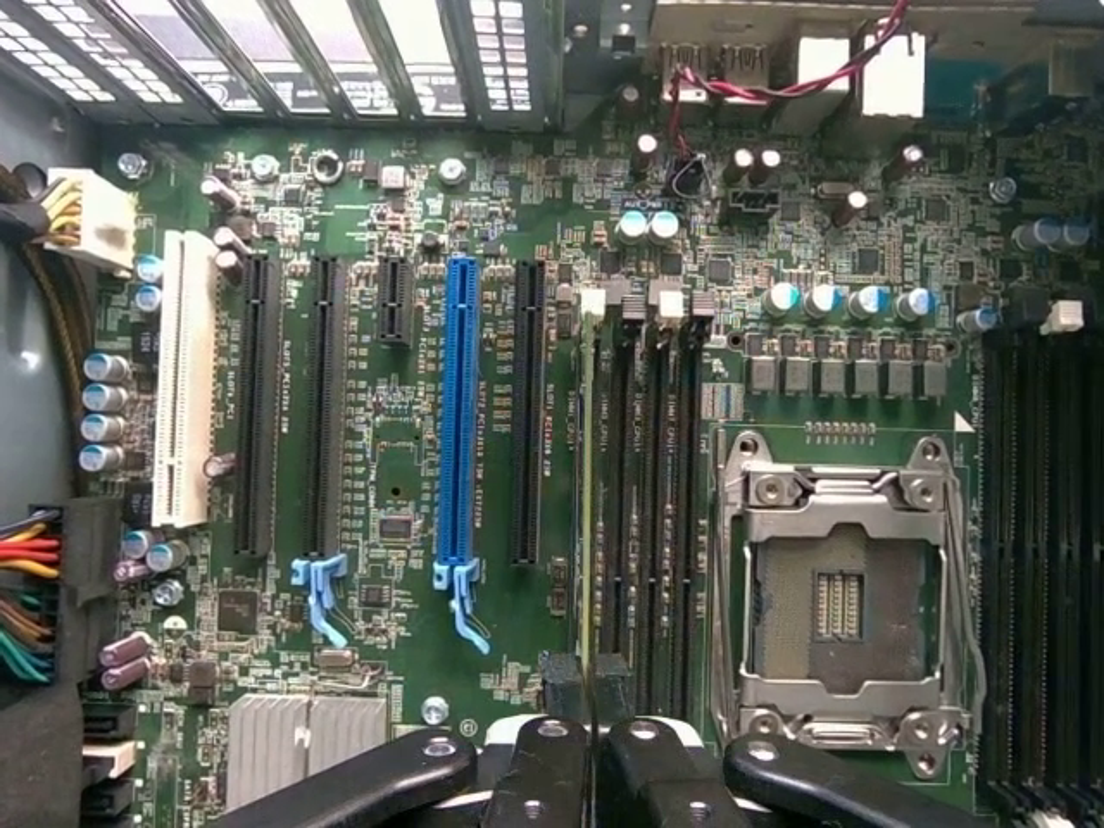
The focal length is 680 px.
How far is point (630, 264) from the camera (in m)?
0.209
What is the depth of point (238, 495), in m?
0.200
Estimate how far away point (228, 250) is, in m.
0.202
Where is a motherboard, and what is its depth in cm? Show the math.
Location: (473, 406)
Opposite edges: (95, 476), (987, 459)
Apparent size = √((987 - 95)² + (476 - 459)²) = 892 px
Real size ≈ 27.4 cm
Distance = focal length × real size / apparent size = 680 × 27.4 / 892 = 20.9 cm
